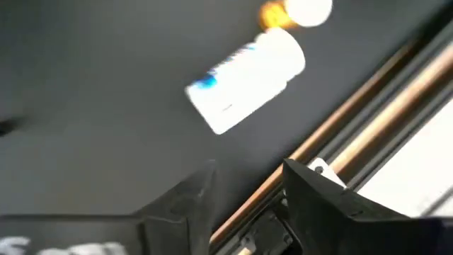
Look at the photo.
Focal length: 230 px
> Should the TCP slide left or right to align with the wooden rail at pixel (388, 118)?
right
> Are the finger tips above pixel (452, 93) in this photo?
no
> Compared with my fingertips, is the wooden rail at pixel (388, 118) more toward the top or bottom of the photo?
top
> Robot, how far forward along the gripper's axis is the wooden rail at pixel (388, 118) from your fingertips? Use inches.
5.5
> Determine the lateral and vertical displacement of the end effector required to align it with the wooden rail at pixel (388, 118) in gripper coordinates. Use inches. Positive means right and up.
[6.5, -0.8]
